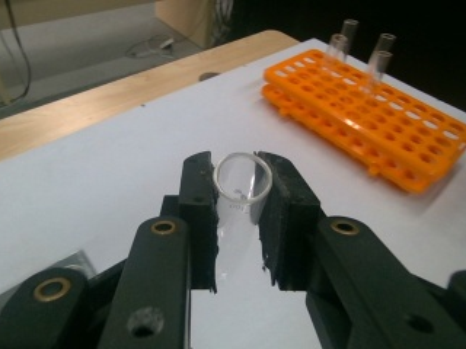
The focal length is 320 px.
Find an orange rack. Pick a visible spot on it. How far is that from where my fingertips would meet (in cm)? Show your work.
Where the fingertips would meet: at (230, 180), depth ≈ 11.2 cm
Orange rack: at (393, 133), depth ≈ 35.7 cm
Forward = object depth − fingertip depth = 35.7 − 11.2 = 24.5 cm
Right of the fingertips ≈ 20.8 cm
Down from the fingertips ≈ -4.9 cm
Distance = √(forward² + right² + down²) = √(24.5² + 20.8² + (-4.9)²) = 32.5 cm
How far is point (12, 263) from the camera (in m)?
0.27
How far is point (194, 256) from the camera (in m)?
0.08
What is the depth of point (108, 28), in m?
2.02
